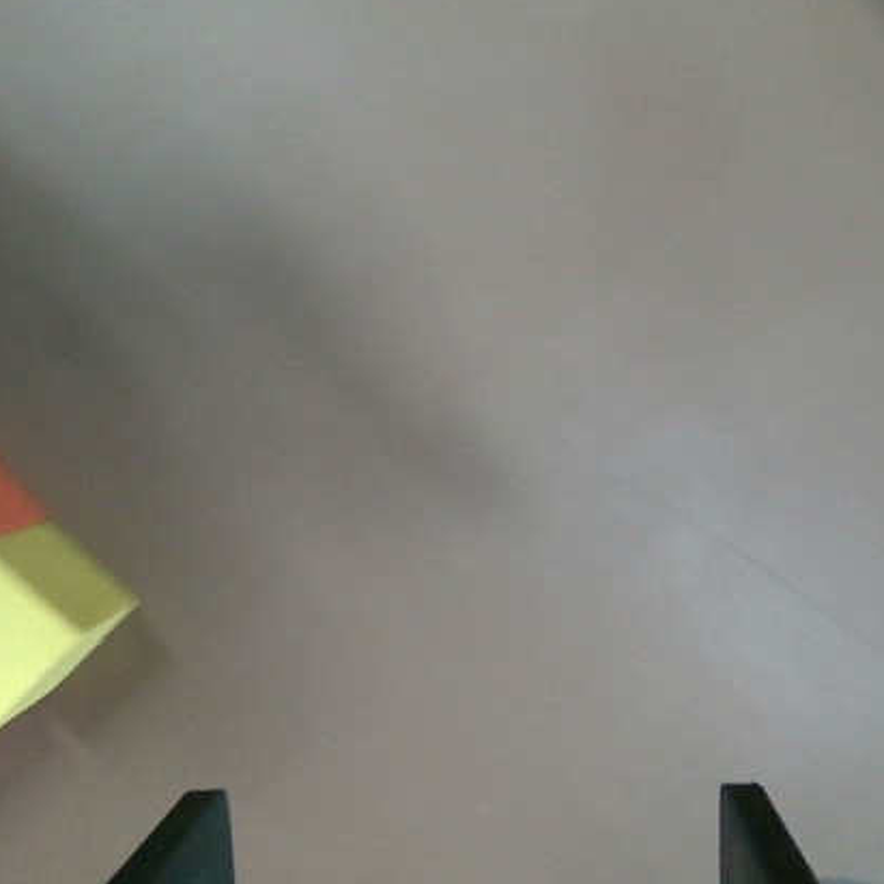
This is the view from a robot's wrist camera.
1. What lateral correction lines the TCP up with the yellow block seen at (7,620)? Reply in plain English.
The side-to-side move that centers the gripper on the yellow block seen at (7,620) is 207 mm to the left.
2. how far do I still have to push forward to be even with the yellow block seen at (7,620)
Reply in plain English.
The gripper's remaining advance to be level with the yellow block seen at (7,620) is 182 mm.
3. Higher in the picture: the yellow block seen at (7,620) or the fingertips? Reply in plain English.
In the picture, the yellow block seen at (7,620) appears higher than the fingertips.
